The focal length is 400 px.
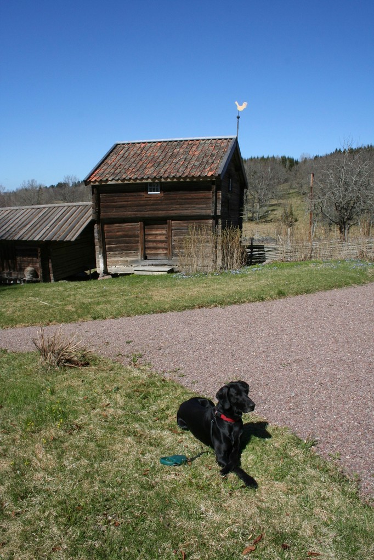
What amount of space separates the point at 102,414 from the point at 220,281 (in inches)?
340

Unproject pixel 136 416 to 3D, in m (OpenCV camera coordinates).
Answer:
(-0.64, 1.75, 5.11)

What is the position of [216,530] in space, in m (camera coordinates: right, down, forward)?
(0.24, 2.04, 3.24)

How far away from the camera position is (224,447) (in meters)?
3.93

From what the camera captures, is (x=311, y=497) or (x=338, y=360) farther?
(x=338, y=360)

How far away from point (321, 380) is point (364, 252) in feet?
45.5

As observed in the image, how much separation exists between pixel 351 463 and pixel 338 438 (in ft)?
1.35

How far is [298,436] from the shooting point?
4.43 metres

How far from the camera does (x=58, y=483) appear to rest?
3928 mm

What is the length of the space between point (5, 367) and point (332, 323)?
6457 millimetres

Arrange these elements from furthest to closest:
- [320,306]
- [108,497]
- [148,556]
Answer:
1. [320,306]
2. [108,497]
3. [148,556]

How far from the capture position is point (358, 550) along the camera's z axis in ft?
9.77

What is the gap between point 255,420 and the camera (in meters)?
4.84

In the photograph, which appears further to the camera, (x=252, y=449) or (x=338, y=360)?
(x=338, y=360)

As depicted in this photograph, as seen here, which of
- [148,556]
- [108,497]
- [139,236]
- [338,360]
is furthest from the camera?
[139,236]

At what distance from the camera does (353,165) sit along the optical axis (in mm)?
24688

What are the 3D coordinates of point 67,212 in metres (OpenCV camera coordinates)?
(-5.79, -3.27, 19.25)

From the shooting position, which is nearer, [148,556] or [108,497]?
[148,556]

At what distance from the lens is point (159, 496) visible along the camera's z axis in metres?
3.66

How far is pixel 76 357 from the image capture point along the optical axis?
271 inches

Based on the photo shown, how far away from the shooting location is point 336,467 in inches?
152

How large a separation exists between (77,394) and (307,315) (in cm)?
551

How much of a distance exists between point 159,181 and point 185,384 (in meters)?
11.8
